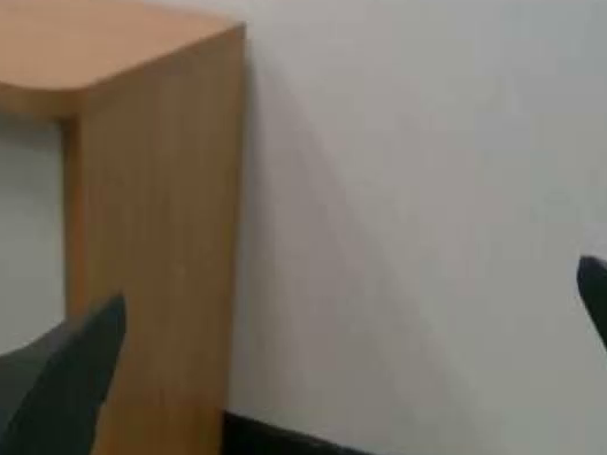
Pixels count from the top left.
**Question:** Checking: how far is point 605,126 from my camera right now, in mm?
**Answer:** 574

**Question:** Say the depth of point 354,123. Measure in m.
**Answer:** 0.625

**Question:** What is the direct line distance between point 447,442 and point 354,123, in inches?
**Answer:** 12.9

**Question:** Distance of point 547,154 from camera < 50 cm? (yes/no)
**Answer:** no

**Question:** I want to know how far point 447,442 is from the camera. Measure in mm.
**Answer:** 704

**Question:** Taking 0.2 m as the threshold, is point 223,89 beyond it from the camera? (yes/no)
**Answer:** yes

